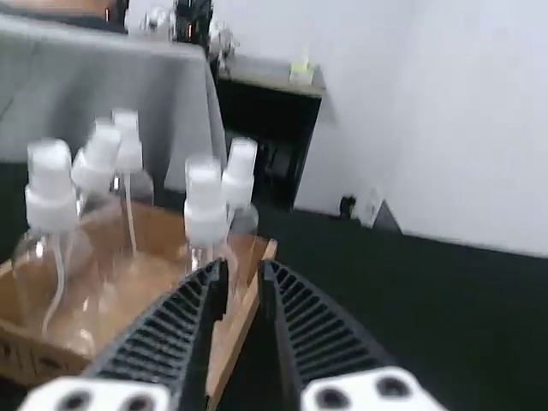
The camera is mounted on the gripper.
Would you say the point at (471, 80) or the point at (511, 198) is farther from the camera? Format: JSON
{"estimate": "point at (471, 80)"}
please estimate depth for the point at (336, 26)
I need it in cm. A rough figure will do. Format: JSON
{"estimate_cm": 153}
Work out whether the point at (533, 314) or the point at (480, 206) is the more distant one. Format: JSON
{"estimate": "point at (480, 206)"}
